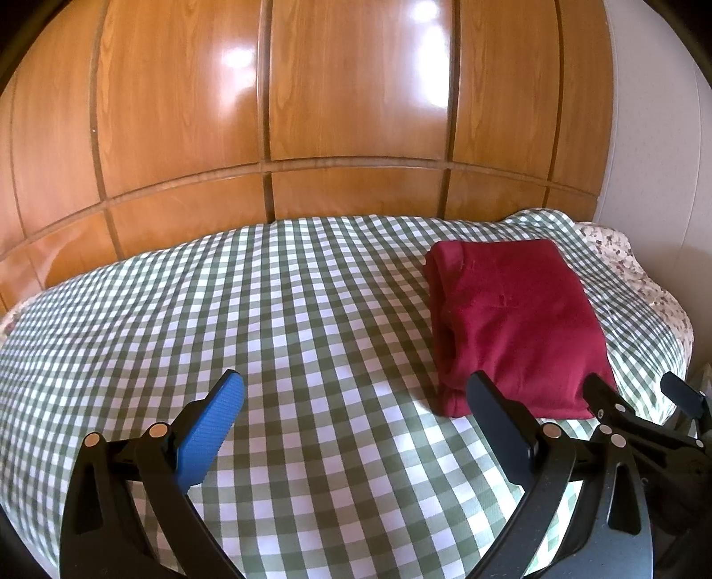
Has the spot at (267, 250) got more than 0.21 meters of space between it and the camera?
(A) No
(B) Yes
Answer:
(B) Yes
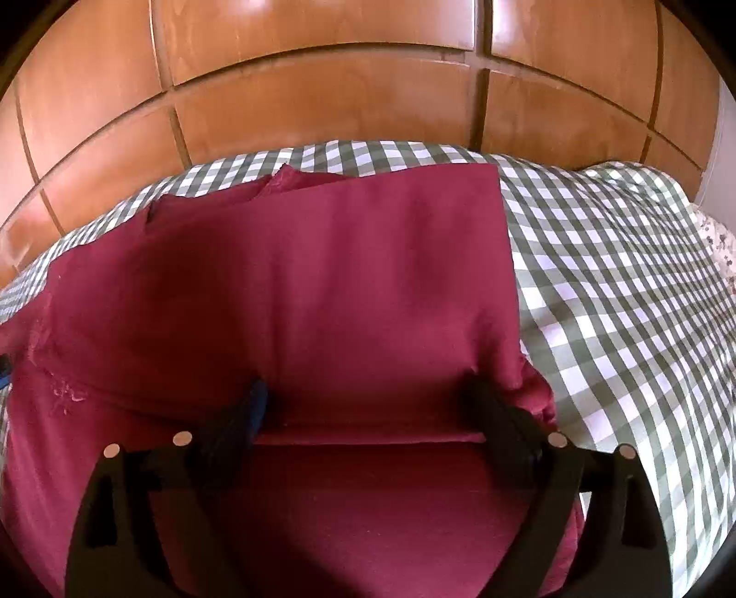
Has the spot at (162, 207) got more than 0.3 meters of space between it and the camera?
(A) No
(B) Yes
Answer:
(A) No
